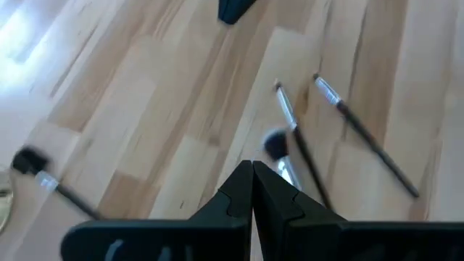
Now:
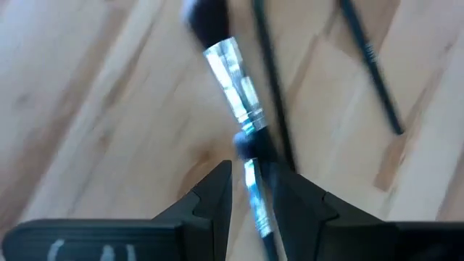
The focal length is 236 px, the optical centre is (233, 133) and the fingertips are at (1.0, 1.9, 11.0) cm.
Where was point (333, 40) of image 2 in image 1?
[348, 142]
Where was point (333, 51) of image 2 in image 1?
[350, 148]
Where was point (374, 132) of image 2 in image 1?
[396, 197]
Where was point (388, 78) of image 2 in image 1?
[394, 161]
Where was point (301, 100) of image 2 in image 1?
[336, 182]
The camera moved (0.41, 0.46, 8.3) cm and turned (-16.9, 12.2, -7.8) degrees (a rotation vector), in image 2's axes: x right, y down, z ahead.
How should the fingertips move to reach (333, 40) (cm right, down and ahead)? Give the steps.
Same point in image 1: (348, 142)
Lens distortion: small
With the camera's turn undone = (348, 142) rotated by (16.9, -12.2, 7.8) degrees = (295, 85)
Shift in y = 85 − 40 = 45 px
Pixels from centre = 85 − 133 = -48 px
Depth = (focal length × move down − pixels from centre × move ahead) ÷ shift = (236 × 0.46 − (-48) × 8.3) ÷ 45 = (108.56 − (-398.4)) ÷ 45 = 506.96 ÷ 45 = 11.3 cm
Right of the camera = (x − centre x) × depth ÷ focal length = (333 − 233) × 11.3 ÷ 236 = 4.8 cm
Down from the camera = (y − centre y) × depth ÷ focal length = (40 − 133) × 11.3 ÷ 236 = -4.5 cm
From the fingertips = (right, down, depth) − fingertips = (4.8, -4.5, 11.3) − (1.0, 1.9, 11.0) = (3.8, -6.4, 0.3) cm
Is that point where the fingertips would close? no
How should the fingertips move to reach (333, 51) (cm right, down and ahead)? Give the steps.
Same point in image 1: (350, 148)
Lens distortion: small
With the camera's turn undone = (350, 148) rotated by (16.9, -12.2, 7.8) degrees = (295, 91)
Shift in y = 91 − 51 = 40 px
Pixels from centre = 91 − 133 = -42 px
Depth = (focal length × move down − pixels from centre × move ahead) ÷ shift = (236 × 0.46 − (-42) × 8.3) ÷ 40 = (108.56 − (-348.6)) ÷ 40 = 457.16 ÷ 40 = 11.4 cm
Right of the camera = (x − centre x) × depth ÷ focal length = (333 − 233) × 11.4 ÷ 236 = 4.8 cm
Down from the camera = (y − centre y) × depth ÷ focal length = (51 − 133) × 11.4 ÷ 236 = -4.0 cm
From the fingertips = (right, down, depth) − fingertips = (4.8, -4.0, 11.4) − (1.0, 1.9, 11.0) = (3.8, -5.9, 0.4) cm
Is that point where the fingertips would close? no
